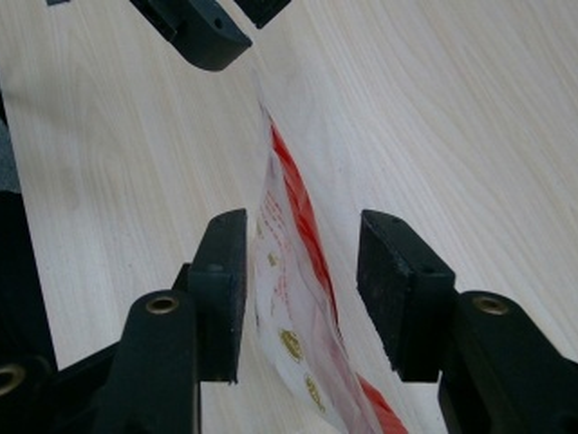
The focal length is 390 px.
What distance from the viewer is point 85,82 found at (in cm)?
33.6

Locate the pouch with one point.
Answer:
(295,299)

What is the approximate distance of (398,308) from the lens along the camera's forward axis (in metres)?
0.078

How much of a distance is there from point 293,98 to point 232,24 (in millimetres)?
237

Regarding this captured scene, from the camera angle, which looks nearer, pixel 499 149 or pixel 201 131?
pixel 201 131

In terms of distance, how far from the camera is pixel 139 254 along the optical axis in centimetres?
29.8

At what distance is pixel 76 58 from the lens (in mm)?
342

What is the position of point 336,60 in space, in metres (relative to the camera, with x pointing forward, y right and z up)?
(0.367, 0.044, 0.146)

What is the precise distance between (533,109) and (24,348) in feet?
1.685

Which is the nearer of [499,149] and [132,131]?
[132,131]

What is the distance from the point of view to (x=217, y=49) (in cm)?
12.2

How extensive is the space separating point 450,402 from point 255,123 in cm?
29.9

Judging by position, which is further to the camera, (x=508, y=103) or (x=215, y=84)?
(x=508, y=103)

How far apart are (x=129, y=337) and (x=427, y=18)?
1.399 ft

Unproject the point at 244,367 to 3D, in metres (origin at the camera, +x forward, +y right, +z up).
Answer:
(0.282, -0.032, -0.109)

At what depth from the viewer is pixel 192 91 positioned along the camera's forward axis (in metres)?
0.343

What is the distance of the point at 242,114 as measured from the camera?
1.120ft

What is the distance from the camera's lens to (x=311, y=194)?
0.326 m
